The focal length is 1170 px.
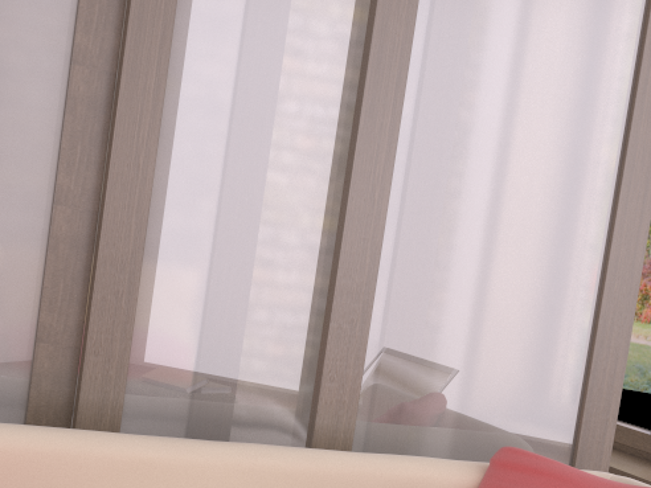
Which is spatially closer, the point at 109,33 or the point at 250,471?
the point at 250,471

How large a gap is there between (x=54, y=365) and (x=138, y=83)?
633mm

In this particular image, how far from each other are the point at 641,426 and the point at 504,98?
2.65 metres

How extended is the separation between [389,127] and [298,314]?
18.3 inches

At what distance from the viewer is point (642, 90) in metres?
2.93

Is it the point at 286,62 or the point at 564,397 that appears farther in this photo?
the point at 564,397

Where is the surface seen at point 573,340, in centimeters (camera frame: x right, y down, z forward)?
(60, 24, 291)

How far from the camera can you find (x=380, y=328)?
2.71m

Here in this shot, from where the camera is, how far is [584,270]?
9.56 feet

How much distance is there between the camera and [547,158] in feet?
9.36

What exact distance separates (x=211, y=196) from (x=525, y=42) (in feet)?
2.71

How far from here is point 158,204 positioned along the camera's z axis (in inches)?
99.9

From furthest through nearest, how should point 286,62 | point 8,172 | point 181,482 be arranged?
point 286,62, point 8,172, point 181,482

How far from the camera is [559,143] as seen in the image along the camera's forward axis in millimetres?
2863

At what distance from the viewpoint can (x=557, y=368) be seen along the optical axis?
2.90 meters

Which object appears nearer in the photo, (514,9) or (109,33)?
(109,33)

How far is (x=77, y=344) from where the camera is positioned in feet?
8.25

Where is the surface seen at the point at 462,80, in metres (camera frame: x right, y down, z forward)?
(0.31, -0.37, 2.75)

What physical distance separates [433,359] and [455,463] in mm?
301

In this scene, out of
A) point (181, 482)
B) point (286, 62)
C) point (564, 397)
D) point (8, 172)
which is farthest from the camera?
point (564, 397)

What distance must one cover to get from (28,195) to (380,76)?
0.82m

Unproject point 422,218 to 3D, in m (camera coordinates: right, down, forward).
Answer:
(0.22, -0.06, 2.73)

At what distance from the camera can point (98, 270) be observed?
97.7 inches
